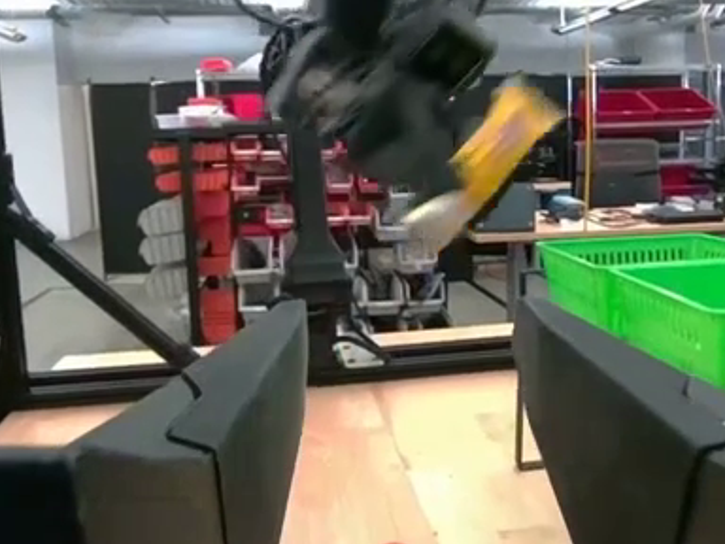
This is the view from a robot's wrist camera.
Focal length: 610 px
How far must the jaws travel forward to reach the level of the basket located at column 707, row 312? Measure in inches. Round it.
7 inches
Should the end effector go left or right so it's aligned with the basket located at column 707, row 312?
right
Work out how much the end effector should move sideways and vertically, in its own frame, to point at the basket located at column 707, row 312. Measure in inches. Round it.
7 inches to the right, 4 inches down
